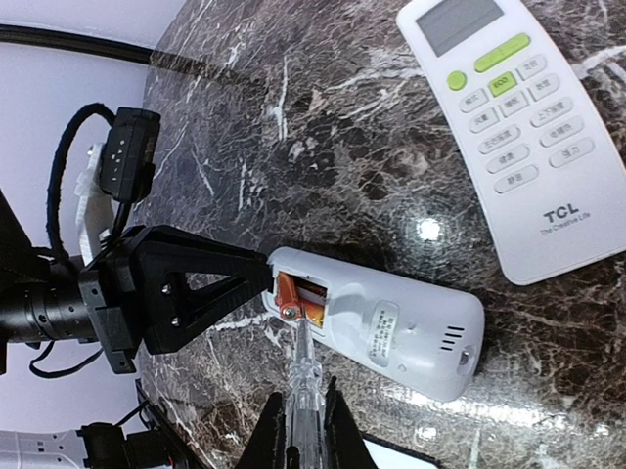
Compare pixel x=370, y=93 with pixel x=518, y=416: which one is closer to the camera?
Pixel x=518, y=416
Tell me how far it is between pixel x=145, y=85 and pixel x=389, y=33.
0.617 m
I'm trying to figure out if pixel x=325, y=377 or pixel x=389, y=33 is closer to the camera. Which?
Pixel x=389, y=33
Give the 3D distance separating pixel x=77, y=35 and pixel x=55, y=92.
0.137 m
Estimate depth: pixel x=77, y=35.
0.523 m
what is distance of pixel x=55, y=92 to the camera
0.525 m
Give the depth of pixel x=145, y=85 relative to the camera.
0.601 m
